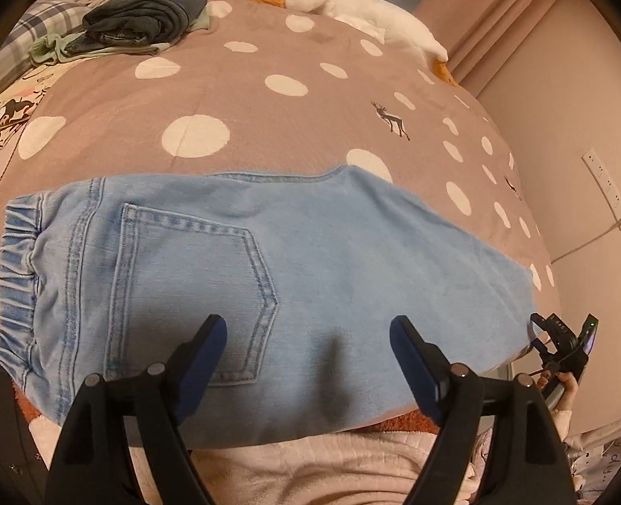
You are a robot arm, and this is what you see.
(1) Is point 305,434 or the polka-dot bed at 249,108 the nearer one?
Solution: point 305,434
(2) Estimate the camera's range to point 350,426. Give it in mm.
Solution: 132 millimeters
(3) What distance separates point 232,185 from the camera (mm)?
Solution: 164 millimeters
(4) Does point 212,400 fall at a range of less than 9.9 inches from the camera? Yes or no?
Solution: yes
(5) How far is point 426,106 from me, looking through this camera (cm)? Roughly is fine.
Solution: 55 centimeters
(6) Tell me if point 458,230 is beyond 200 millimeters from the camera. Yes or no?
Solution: yes
